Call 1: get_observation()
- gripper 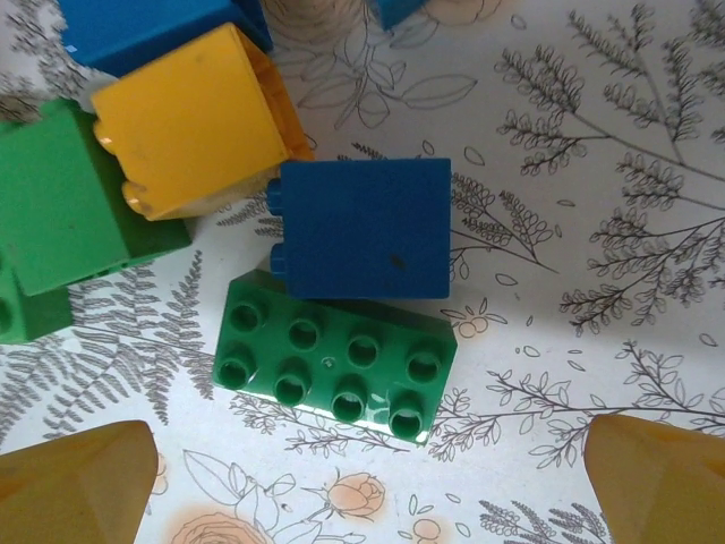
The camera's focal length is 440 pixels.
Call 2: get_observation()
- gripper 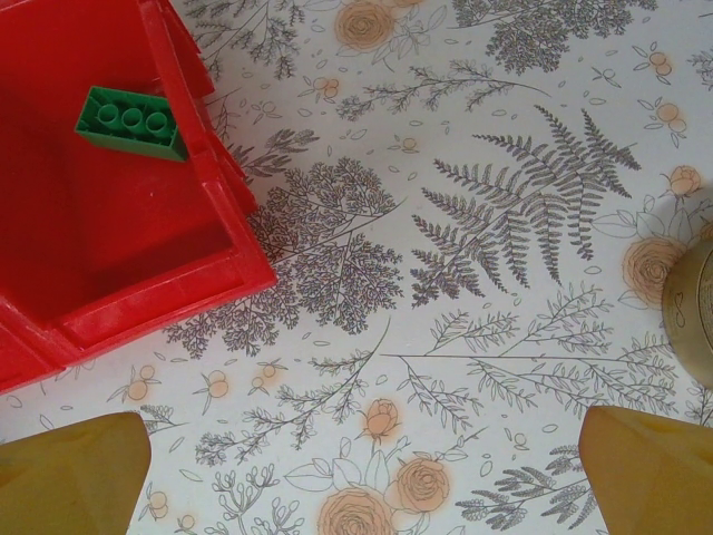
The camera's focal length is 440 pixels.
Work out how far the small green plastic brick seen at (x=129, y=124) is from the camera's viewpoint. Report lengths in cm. About 26 cm.
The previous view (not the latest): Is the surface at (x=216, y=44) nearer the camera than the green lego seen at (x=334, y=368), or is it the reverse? The surface at (x=216, y=44) is closer to the camera.
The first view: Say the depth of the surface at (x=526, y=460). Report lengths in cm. Roughly 14 cm from the viewpoint.
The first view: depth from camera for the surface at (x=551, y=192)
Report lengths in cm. Approximately 13 cm.
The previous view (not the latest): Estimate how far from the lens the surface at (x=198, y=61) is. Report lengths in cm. Approximately 10 cm.
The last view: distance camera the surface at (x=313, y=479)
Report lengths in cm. Maybe 23 cm.
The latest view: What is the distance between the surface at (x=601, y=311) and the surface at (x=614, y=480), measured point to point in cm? Best guess: 18 cm.
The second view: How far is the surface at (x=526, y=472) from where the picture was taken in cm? About 22 cm from the camera.
